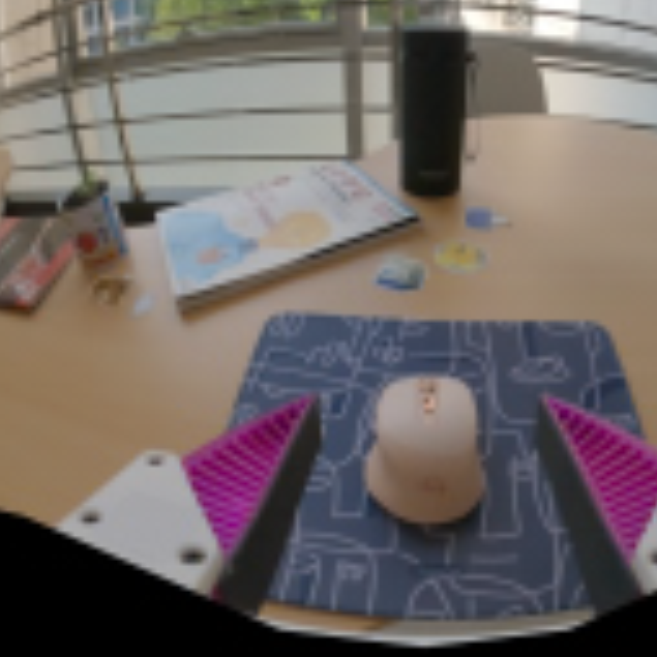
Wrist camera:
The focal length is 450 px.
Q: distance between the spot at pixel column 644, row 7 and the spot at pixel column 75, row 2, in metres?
2.558 metres
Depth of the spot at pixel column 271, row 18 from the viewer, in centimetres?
145.0 centimetres
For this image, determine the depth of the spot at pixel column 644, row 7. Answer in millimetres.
1053 millimetres
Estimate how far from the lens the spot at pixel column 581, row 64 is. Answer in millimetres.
1299 millimetres
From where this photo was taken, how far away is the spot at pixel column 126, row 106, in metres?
1.808 metres
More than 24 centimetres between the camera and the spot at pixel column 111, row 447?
Yes
